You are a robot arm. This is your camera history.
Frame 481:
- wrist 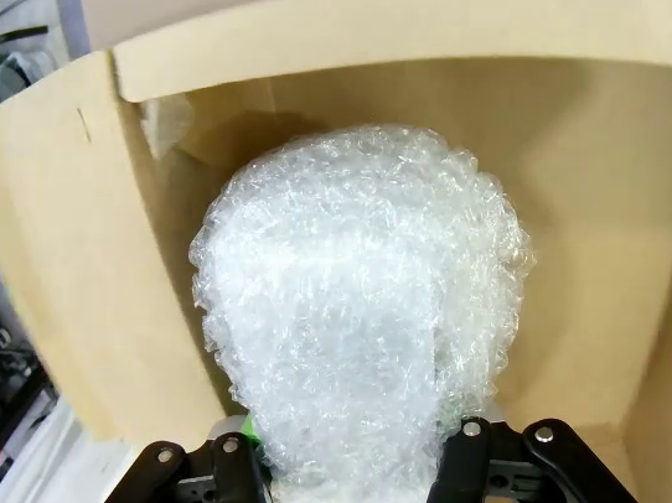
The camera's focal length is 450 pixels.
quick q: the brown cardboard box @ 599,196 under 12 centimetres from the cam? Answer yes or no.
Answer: No.
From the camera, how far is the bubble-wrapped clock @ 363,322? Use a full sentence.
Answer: The camera depth at the bubble-wrapped clock @ 363,322 is 9.6 centimetres.
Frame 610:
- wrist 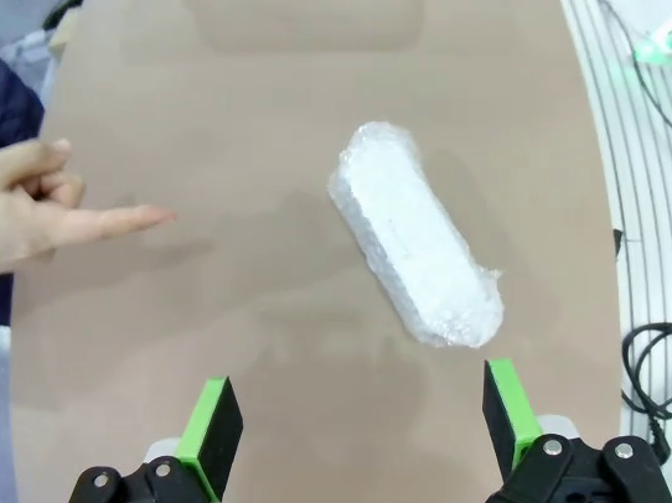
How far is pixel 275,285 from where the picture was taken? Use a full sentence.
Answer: The distance between the lens and pixel 275,285 is 37.6 centimetres.
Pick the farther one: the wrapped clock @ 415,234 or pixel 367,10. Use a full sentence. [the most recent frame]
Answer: Depth comparison of the wrapped clock @ 415,234 and pixel 367,10: the farther is pixel 367,10.
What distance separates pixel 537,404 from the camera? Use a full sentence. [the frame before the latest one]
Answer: The camera depth at pixel 537,404 is 21.8 centimetres.
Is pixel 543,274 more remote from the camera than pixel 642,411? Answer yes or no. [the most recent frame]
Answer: No.
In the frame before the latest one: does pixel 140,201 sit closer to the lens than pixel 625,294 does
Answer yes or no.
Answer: Yes.
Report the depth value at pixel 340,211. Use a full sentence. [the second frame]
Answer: Pixel 340,211 appears at a camera distance of 38.3 centimetres.
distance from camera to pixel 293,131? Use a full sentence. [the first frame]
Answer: Pixel 293,131 is at a depth of 16.8 centimetres.
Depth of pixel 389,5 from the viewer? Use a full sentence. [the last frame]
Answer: In camera coordinates, pixel 389,5 has a depth of 43.3 centimetres.
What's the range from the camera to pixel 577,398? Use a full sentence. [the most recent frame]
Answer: The range from the camera to pixel 577,398 is 34.7 centimetres.
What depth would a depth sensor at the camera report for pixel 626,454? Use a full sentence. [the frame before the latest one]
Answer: From the lens, pixel 626,454 is about 20.6 centimetres away.
